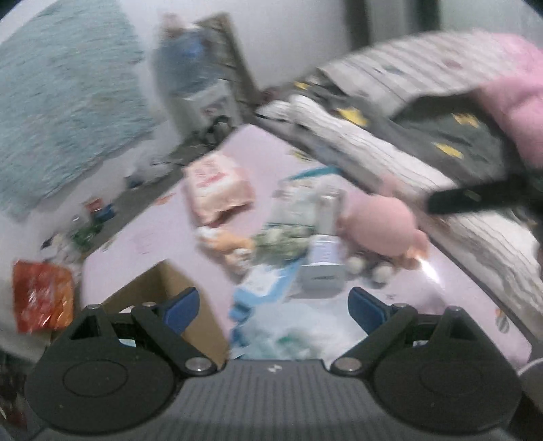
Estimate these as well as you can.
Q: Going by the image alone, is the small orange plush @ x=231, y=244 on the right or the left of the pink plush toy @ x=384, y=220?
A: Left
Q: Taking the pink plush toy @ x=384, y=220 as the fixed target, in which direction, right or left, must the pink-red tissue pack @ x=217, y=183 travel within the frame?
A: Right
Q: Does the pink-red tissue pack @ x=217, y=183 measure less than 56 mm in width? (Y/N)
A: N
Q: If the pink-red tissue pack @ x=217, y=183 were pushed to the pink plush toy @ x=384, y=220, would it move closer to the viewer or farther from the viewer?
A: Closer
